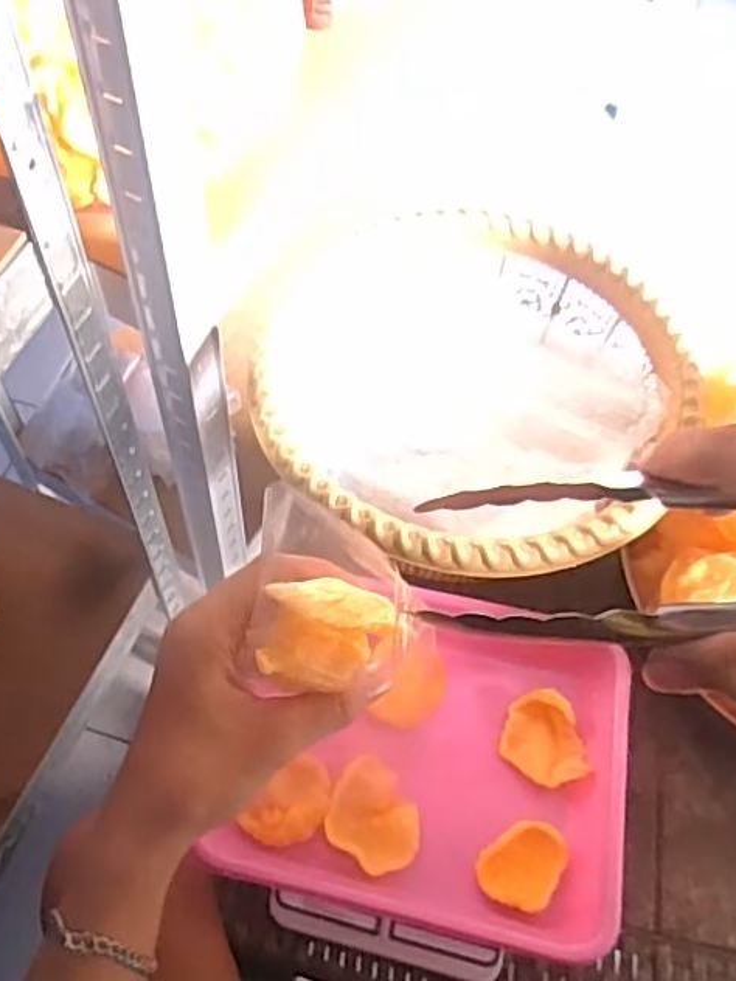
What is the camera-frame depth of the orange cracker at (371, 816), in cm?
47.1
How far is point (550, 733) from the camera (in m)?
0.481
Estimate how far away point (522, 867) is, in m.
0.455
